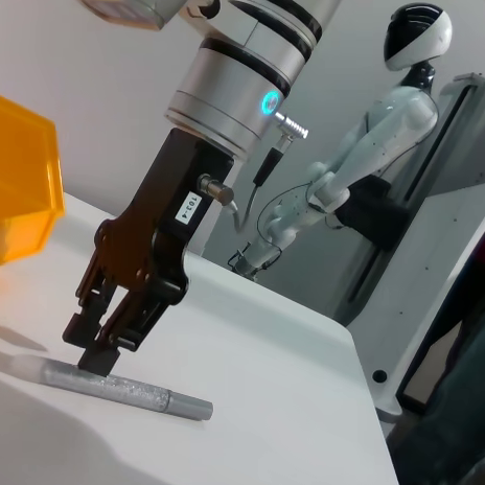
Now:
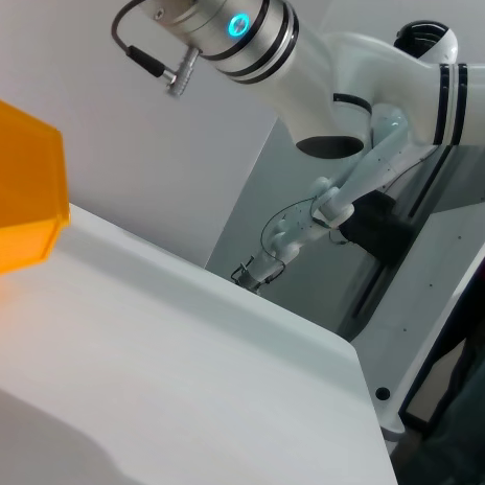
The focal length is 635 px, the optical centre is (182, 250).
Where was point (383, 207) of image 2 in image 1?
[378, 191]
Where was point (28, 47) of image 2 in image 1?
[20, 37]
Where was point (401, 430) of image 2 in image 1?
[399, 411]
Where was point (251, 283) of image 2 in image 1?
[248, 269]
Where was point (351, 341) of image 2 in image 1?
[347, 325]
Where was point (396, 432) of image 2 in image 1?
[393, 414]
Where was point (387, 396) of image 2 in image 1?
[384, 379]
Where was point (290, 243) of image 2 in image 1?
[286, 228]
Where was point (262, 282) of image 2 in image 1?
[259, 268]
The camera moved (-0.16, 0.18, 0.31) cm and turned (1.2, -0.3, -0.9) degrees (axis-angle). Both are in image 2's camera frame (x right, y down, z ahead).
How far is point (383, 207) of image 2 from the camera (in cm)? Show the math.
Same point in image 1: (378, 191)
Lens distortion: small
With the camera's turn undone = (378, 191) rotated by (-1.2, 0.3, 0.9) degrees = (382, 207)
Shift in x = 382 − 383 = -1 px, too small to triangulate
Estimated depth ≈ 198.1 cm
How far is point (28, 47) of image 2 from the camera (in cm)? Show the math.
Same point in image 1: (20, 37)
Lens distortion: small
With the camera's turn undone = (20, 37) rotated by (-1.2, 0.3, 0.9) degrees = (28, 49)
Shift in y = 49 − 47 = 2 px, too small to triangulate
Estimated depth ≈ 80.4 cm
